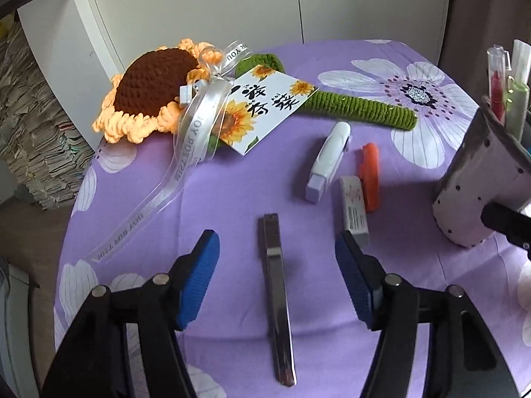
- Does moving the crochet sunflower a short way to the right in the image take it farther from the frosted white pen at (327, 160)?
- No.
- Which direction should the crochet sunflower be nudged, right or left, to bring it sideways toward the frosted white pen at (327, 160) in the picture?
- Right.
